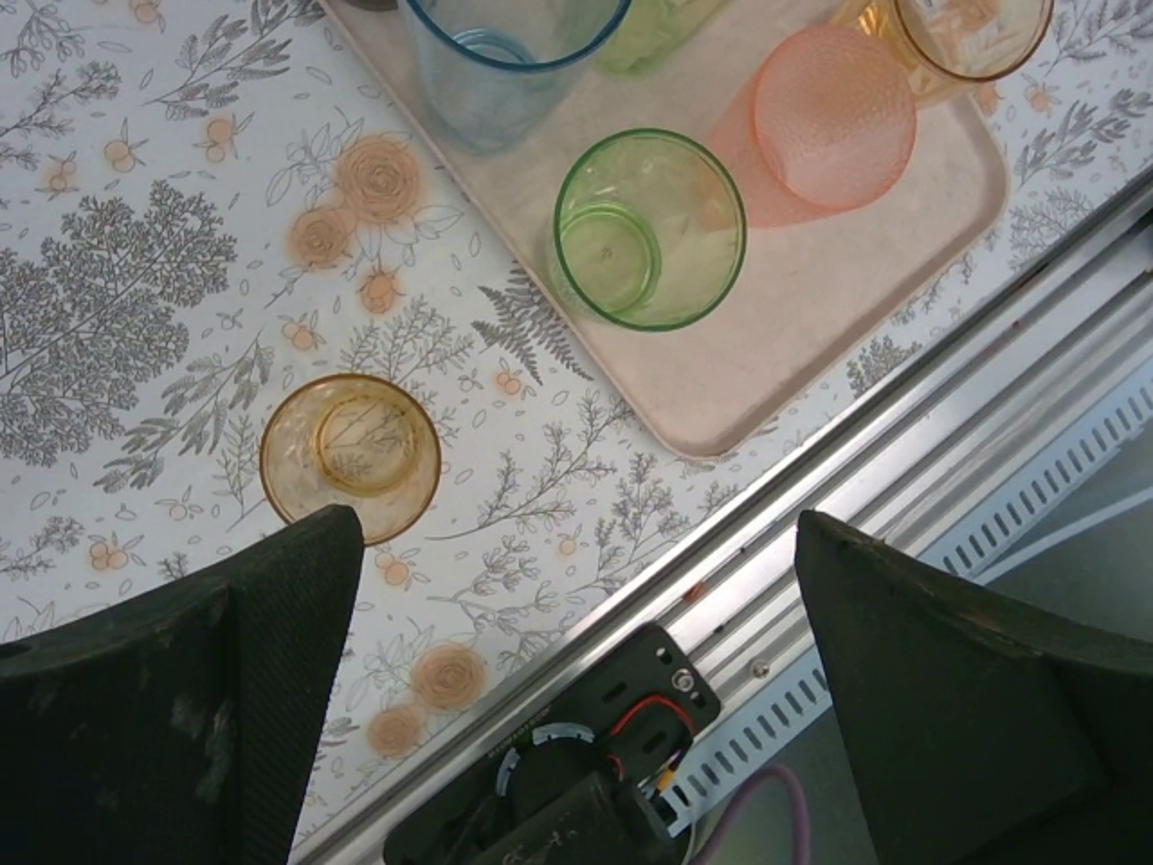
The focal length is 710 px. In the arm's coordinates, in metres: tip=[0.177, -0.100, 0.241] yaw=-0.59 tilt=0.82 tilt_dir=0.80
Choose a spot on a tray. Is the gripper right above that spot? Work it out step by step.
Tray: at (707, 382)
Going straight down, the gripper lands at: (498, 439)
Gap right in the image: about 0.118 m
Gap up in the image: about 0.031 m
Image right, in the arm's axes = (cos(yaw), sin(yaw)) = (cos(-0.59), sin(-0.59)) = (0.831, -0.556)
Image up, in the arm's axes = (-sin(yaw), cos(yaw)) = (0.556, 0.831)
Move = gap right * image right + gap up * image up = 0.118 * (0.831, -0.556) + 0.031 * (0.556, 0.831) = (0.115, -0.040) m
Goal = tip + move = (0.177, -0.100) + (0.115, -0.040) = (0.292, -0.140) m
Length of the move = sqrt(0.115^2 + (-0.040)^2) = 0.122 m
Lined up (within 0.02 m)? 0.122 >= 0.02, so no
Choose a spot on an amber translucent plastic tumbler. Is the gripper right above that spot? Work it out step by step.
Amber translucent plastic tumbler: at (815, 136)
Going straight down, the gripper lands at: (498, 439)
Gap right in the image: about 0.126 m
Gap up in the image: about 0.134 m
Image right, in the arm's axes = (cos(yaw), sin(yaw)) = (cos(-0.59), sin(-0.59)) = (0.831, -0.556)
Image up, in the arm's axes = (-sin(yaw), cos(yaw)) = (0.556, 0.831)
Move = gap right * image right + gap up * image up = 0.126 * (0.831, -0.556) + 0.134 * (0.556, 0.831) = (0.179, 0.041) m
Goal = tip + move = (0.177, -0.100) + (0.179, 0.041) = (0.356, -0.059) m
Length of the move = sqrt(0.179^2 + 0.041^2) = 0.184 m
Lined up (within 0.02 m)? 0.184 >= 0.02, so no
